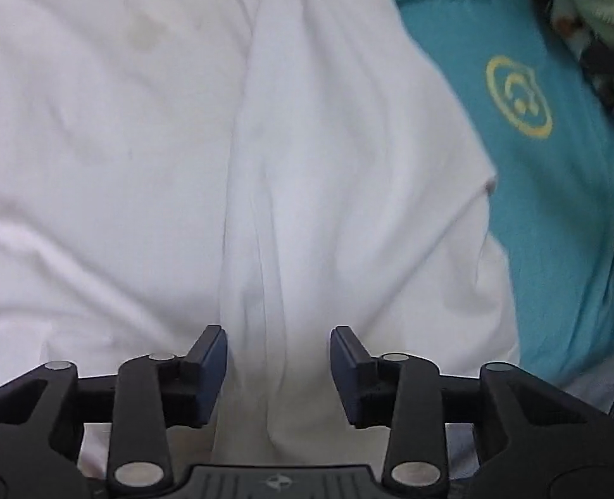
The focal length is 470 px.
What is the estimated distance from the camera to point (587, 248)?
29.0cm

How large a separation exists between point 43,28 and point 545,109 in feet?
1.192

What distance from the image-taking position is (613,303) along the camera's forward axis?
0.278m

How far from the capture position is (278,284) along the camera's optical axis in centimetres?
19.0

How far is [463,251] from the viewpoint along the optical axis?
22.5 centimetres

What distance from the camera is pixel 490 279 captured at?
23.3 cm

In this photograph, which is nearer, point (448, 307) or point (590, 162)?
point (448, 307)

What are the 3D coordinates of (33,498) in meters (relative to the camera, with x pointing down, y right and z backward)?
(0.035, -0.036, -0.050)

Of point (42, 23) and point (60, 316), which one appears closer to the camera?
point (60, 316)

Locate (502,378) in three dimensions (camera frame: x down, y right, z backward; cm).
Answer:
(2.7, 4.1, -9.1)

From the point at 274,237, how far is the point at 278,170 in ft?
0.098

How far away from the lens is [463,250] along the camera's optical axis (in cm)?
22.5

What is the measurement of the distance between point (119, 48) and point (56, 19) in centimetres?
4.6

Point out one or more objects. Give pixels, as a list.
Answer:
- white shirt (122, 113)

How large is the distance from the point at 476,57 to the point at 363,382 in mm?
304

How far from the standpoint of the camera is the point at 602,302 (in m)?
0.277

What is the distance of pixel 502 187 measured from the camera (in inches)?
11.08

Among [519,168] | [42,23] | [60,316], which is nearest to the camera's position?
[60,316]
